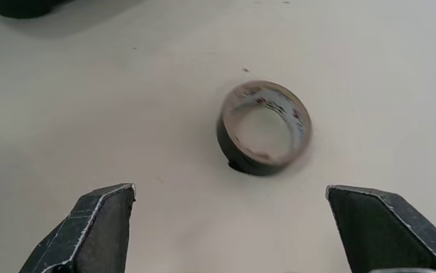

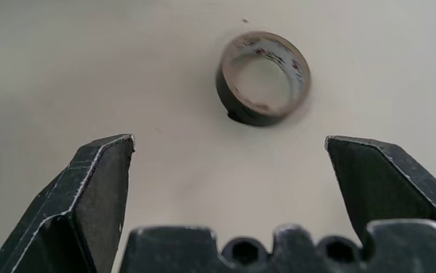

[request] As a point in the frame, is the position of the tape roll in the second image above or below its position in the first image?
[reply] Above
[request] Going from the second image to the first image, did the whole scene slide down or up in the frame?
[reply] Down
